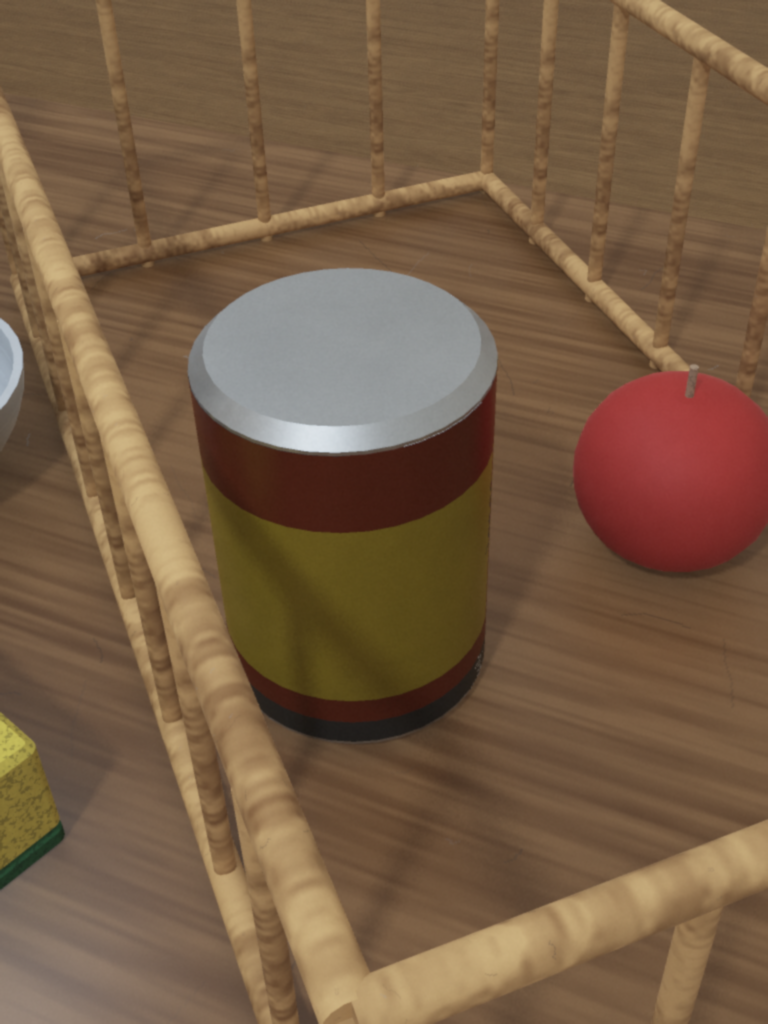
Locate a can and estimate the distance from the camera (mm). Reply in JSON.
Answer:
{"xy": [350, 496], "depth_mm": 281}

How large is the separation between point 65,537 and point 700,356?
0.804 ft

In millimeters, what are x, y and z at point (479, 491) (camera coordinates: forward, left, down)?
(305, -23, -5)

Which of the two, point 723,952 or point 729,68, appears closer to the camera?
point 723,952

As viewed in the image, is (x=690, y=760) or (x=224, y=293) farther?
(x=224, y=293)

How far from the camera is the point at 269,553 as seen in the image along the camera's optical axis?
0.299 metres

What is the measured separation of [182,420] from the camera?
45.6cm

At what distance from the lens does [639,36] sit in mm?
2898

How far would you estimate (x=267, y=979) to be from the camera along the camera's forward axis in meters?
0.245

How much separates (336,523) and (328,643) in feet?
0.135

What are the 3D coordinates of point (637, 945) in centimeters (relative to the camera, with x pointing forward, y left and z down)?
(29.9, -6.0, 10.3)

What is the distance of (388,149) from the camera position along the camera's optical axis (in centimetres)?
249.7

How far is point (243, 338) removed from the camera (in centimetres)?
29.9

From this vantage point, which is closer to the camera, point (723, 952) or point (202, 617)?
point (202, 617)

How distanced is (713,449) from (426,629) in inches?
4.00

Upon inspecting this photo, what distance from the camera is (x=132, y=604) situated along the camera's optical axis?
37.3 centimetres

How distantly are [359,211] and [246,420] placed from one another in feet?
0.991

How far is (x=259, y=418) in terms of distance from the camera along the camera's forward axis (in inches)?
10.89
